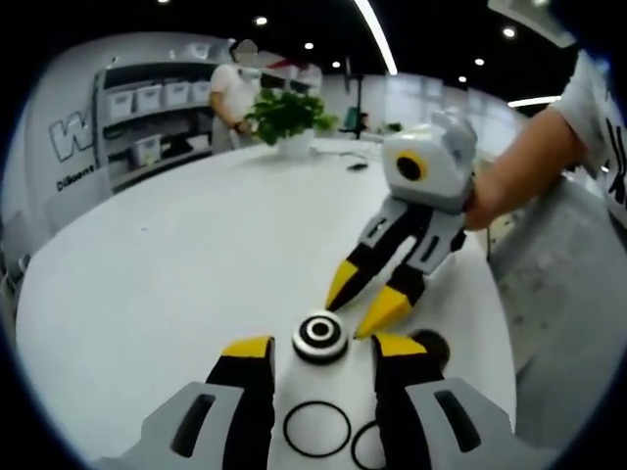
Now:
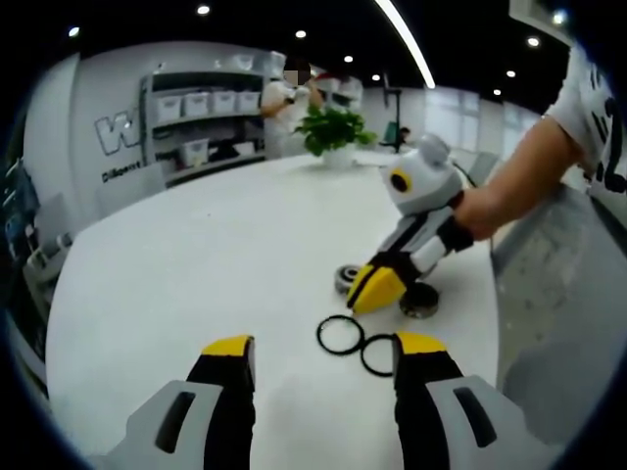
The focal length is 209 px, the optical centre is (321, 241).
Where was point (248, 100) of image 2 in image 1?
[202, 90]
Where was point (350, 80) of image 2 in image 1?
[309, 68]
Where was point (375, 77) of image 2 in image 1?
[336, 64]
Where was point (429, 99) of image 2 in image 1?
[391, 85]
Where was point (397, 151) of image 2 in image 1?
[358, 137]
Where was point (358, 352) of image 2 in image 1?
[347, 448]
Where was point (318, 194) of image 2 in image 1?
[272, 190]
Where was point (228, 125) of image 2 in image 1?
[182, 119]
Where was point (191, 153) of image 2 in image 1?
[143, 151]
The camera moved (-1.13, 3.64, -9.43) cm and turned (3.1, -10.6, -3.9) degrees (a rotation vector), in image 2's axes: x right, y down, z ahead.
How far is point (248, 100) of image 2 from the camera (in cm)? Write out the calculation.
Same point in image 1: (202, 90)
Lens distortion: too large to triangulate
Estimated depth: about 188.5 cm
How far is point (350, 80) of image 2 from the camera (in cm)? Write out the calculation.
Same point in image 1: (309, 68)
Lens distortion: too large to triangulate
Estimated depth: about 353.2 cm
